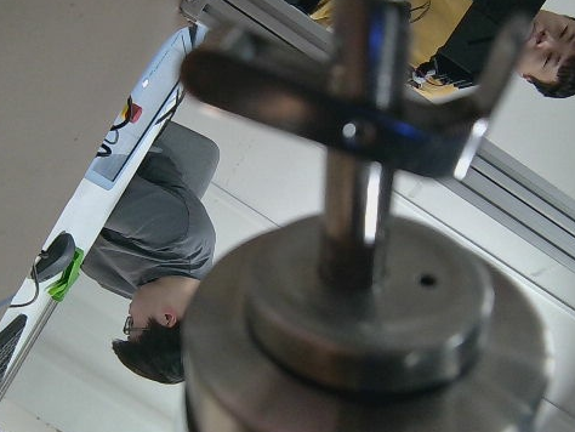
<question>Tell me if the point at x=278, y=29 is nearer to the camera than 90 centimetres. True or false?</question>
<answer>True.</answer>
<question>Which sits further from the lens, the point at x=117, y=250 or the point at x=416, y=242?</question>
<answer>Of the point at x=416, y=242 and the point at x=117, y=250, the one farther from the camera is the point at x=117, y=250.</answer>
<question>Give me the depth of the point at x=292, y=101. A rough figure will do.</question>
<answer>The estimated depth of the point at x=292, y=101 from the camera is 11 centimetres.</answer>
<question>Of the point at x=1, y=211 and the point at x=285, y=327, which lies nearer to the camera?</question>
<answer>In this photo, of the point at x=1, y=211 and the point at x=285, y=327, the one closer to the camera is the point at x=285, y=327.</answer>
<question>Tell me how far into the scene the point at x=64, y=113 sits, measured from the camera. A rough figure will do.</question>
<answer>The point at x=64, y=113 sits 47 centimetres from the camera.</answer>
